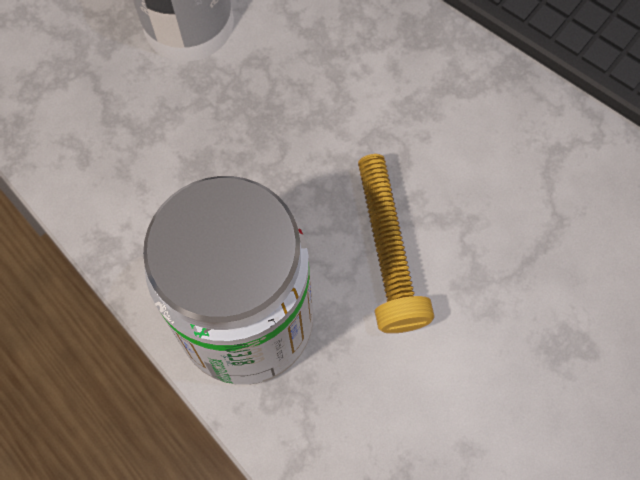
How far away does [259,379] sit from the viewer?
1.535ft

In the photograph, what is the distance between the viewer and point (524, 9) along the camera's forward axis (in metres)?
0.543

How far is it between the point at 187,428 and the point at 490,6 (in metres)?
0.946

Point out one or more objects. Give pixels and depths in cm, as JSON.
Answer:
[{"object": "bolt", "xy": [391, 254], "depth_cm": 48.4}]

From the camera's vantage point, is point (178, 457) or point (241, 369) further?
point (178, 457)

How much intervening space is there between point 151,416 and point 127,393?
0.170 feet

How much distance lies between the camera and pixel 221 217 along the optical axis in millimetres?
391

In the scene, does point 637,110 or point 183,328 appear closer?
point 183,328

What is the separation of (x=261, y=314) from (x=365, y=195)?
0.142 meters

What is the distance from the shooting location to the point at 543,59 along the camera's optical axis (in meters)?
0.541

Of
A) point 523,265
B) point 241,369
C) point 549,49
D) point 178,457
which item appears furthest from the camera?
point 178,457

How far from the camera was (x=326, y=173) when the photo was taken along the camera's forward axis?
20.66 inches

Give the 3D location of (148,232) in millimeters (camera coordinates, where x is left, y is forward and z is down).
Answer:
(74, 390, -3)

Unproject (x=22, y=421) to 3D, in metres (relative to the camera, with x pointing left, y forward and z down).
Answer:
(0.443, 1.349, 0.270)

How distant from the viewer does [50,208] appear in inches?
20.46

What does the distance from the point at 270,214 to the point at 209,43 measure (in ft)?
0.630

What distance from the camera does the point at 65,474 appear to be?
51.97 inches

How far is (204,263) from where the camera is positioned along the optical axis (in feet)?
1.257
